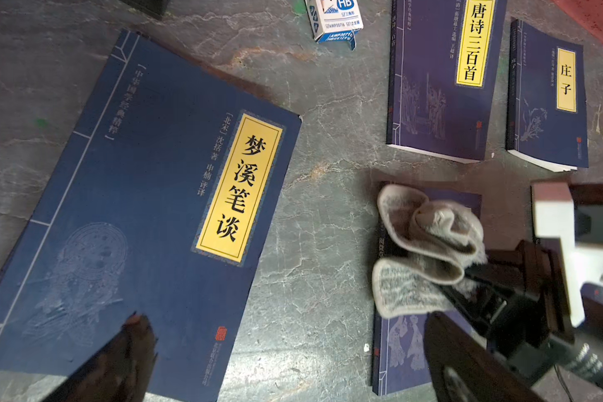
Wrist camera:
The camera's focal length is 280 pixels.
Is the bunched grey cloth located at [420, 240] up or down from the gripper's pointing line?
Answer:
It's down.
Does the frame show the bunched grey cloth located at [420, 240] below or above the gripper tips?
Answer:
The bunched grey cloth located at [420, 240] appears above the gripper tips in the frame.
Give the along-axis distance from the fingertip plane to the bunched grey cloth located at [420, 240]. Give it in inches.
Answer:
Roughly 5.2 in ahead of the tips.
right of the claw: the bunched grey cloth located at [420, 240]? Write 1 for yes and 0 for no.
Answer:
1
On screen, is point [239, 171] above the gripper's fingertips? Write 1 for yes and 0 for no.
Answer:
1.
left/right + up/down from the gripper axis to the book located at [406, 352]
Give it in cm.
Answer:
Go 11.5 cm to the right and 18.6 cm down.
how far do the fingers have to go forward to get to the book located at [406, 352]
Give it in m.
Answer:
0.106 m.
